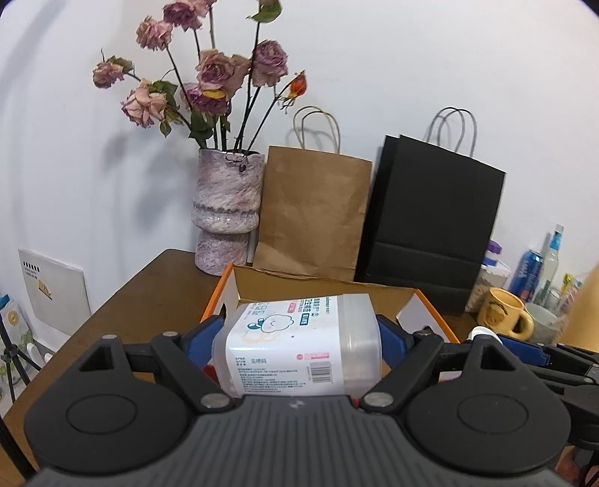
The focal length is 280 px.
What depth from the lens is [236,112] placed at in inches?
20.64

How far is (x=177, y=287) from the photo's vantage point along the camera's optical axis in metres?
0.470

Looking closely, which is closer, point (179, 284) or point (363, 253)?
point (179, 284)

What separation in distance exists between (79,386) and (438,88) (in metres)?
0.685

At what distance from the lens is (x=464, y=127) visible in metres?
0.508

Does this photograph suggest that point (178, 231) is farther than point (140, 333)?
Yes

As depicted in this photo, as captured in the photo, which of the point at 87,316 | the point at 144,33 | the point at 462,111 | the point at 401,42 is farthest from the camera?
the point at 87,316

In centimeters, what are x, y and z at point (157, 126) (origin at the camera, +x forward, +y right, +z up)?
(54.0, -32.4, 28.7)

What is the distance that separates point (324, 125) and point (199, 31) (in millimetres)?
366

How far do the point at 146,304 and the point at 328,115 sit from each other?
0.490 metres

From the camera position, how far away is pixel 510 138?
1.641ft

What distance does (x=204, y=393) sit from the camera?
0.201ft

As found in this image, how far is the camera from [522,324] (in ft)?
1.443

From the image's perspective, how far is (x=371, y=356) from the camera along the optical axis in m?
0.105

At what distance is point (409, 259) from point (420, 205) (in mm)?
105

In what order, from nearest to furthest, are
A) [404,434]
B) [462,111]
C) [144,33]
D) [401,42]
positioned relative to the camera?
[404,434]
[144,33]
[401,42]
[462,111]

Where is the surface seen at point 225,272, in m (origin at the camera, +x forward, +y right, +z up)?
(0.403, -0.107, -0.032)

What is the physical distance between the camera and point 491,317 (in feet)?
1.550

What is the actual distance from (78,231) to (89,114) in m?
0.339

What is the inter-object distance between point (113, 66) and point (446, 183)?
65.7 cm

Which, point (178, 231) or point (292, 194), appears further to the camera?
point (178, 231)

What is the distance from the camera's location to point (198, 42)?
1.458 ft

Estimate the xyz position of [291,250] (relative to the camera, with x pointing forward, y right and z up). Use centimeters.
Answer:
(55.5, -1.3, 0.1)
